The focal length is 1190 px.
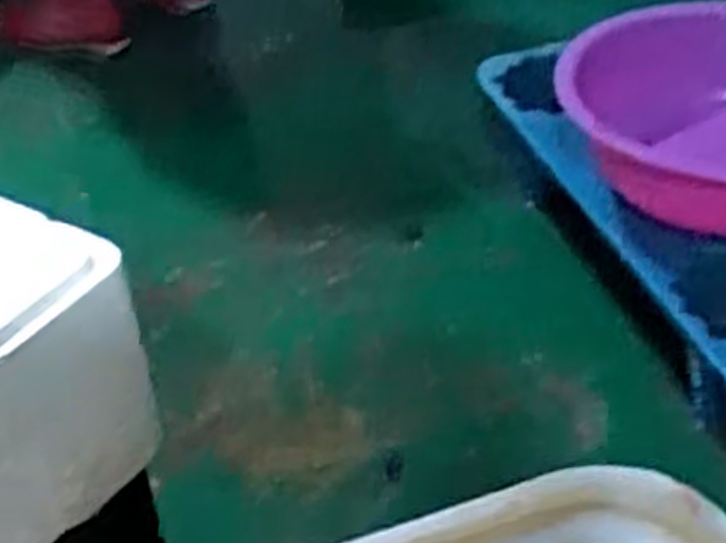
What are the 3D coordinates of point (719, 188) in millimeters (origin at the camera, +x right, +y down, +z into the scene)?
(323, -75, 1101)

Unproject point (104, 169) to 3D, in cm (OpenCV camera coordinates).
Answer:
(-32.7, -12.9, 150.3)

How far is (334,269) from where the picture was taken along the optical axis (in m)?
1.31

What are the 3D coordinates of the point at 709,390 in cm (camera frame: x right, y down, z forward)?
(31.6, 10.9, 110.0)

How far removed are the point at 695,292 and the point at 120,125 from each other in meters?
0.75

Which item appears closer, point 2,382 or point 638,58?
point 2,382

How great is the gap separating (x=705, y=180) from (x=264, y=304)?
0.47 metres

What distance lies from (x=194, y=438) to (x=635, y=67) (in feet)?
1.92

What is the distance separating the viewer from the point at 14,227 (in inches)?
31.11

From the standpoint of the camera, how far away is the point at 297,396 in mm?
1226

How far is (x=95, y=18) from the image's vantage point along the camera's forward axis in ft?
5.97

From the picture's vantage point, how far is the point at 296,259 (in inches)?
51.14

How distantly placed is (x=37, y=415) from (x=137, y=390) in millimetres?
83

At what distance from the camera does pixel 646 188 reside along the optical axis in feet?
3.68

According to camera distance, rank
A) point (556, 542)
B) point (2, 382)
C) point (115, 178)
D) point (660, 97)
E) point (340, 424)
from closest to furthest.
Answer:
1. point (556, 542)
2. point (2, 382)
3. point (340, 424)
4. point (660, 97)
5. point (115, 178)

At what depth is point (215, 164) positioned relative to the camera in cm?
150.6

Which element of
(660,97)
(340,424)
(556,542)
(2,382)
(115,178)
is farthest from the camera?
(115,178)

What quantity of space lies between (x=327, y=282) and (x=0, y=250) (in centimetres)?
54.3

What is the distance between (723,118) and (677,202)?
146 millimetres

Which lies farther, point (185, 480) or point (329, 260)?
point (329, 260)

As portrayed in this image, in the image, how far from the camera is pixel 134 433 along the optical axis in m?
0.78

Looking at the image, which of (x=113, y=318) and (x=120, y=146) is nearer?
(x=113, y=318)

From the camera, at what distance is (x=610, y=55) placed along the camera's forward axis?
123.0 cm
